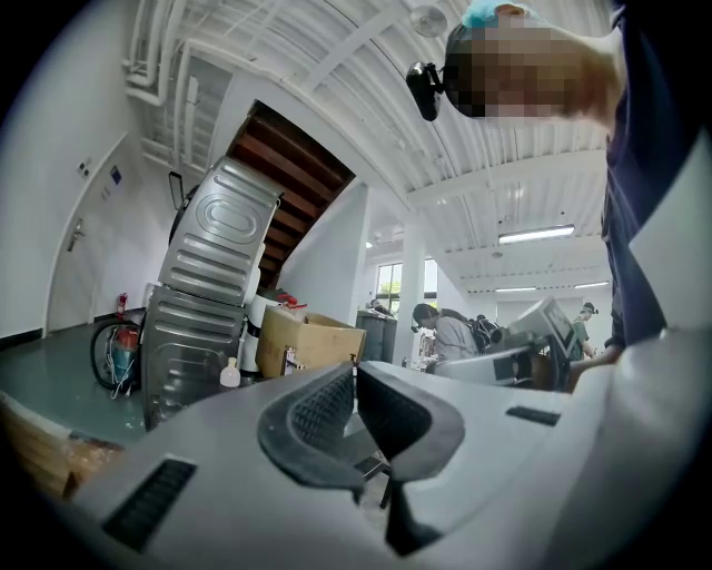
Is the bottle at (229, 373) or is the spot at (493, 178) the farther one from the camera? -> spot at (493, 178)
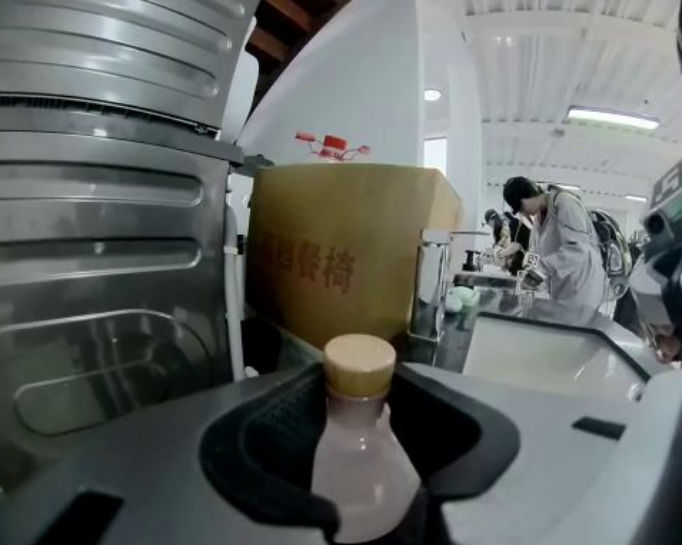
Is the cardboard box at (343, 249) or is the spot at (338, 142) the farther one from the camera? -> spot at (338, 142)
